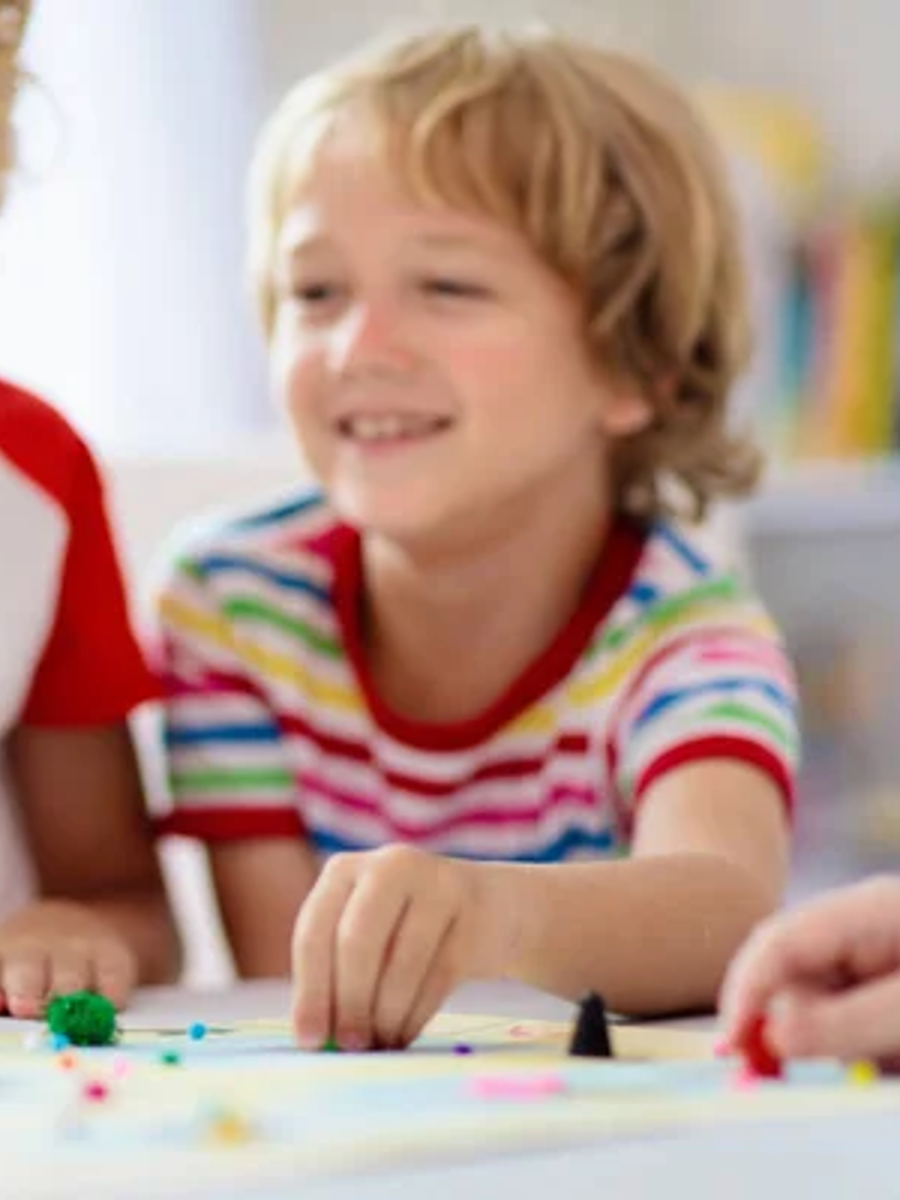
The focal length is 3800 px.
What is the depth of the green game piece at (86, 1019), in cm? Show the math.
Endpoints: (44, 1020), (117, 1020)
Physical size ≈ 2.1 cm
Apparent size = 117 - 44 = 73 px
Distance = focal length * physical size / apparent size = 3800 * 2.1 / 73 = 109.3 cm
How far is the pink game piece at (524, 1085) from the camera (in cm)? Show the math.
Endpoints: (471, 1089), (564, 1085)
Physical size ≈ 2.5 cm
Apparent size = sqrt((564 - 471)^2 + (1089 - 1085)^2) = 93 px
Distance = focal length * physical size / apparent size = 3800 * 2.5 / 93 = 102.2 cm
